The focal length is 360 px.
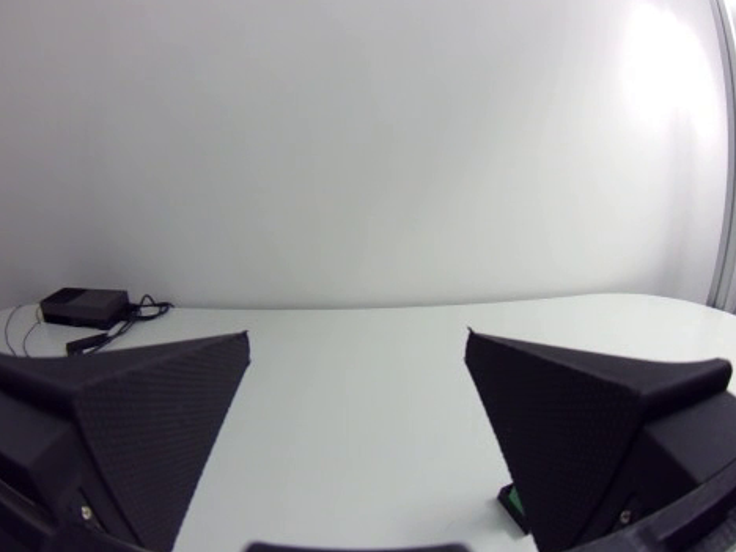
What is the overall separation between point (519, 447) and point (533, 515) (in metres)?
0.021

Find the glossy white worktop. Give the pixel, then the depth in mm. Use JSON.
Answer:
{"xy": [338, 448], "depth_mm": 407}

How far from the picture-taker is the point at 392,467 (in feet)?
1.235

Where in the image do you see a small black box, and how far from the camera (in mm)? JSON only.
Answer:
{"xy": [85, 305], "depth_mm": 619}

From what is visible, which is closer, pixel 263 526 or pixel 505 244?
pixel 263 526

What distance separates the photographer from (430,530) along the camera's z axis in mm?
288

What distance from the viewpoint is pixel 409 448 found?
0.407 metres

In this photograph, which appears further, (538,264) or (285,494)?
(538,264)

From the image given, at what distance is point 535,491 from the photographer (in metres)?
0.072

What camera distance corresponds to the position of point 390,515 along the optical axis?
1.019ft

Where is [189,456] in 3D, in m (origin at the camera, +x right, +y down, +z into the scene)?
(-0.042, 0.044, 0.070)

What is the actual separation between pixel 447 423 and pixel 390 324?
0.309 meters

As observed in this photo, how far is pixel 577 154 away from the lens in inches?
29.07

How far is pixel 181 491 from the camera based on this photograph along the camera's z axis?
0.065 meters

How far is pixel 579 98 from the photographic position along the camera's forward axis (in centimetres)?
68.8

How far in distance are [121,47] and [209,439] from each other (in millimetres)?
906

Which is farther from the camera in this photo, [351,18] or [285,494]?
[351,18]

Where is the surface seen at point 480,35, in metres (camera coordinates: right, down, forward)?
(0.254, -0.520, 0.626)

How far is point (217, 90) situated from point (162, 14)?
25.7 centimetres
